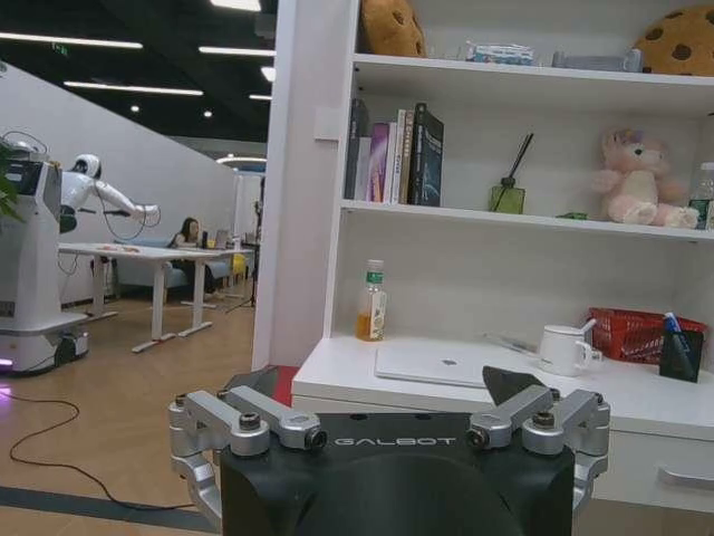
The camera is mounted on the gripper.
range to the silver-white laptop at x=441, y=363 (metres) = 0.89
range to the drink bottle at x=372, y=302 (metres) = 1.07
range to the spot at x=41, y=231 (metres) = 2.56
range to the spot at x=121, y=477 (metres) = 1.68
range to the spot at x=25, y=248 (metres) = 2.51
